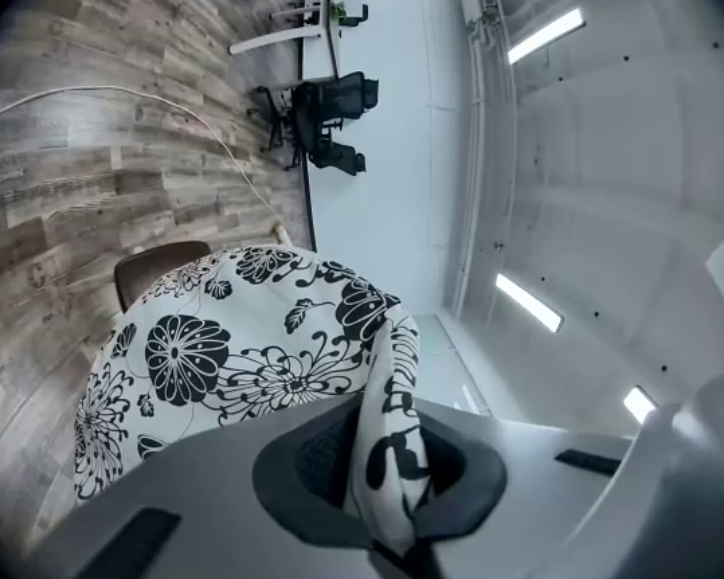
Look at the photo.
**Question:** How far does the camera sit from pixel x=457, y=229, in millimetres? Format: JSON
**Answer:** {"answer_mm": 3071}

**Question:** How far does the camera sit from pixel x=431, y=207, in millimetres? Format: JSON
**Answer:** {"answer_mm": 2928}

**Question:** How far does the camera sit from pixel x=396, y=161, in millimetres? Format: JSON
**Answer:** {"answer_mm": 2607}

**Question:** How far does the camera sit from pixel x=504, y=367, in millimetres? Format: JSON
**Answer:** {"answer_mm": 2488}

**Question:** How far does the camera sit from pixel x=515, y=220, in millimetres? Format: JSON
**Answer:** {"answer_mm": 2435}

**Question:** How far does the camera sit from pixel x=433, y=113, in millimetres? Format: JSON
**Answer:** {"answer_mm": 2267}

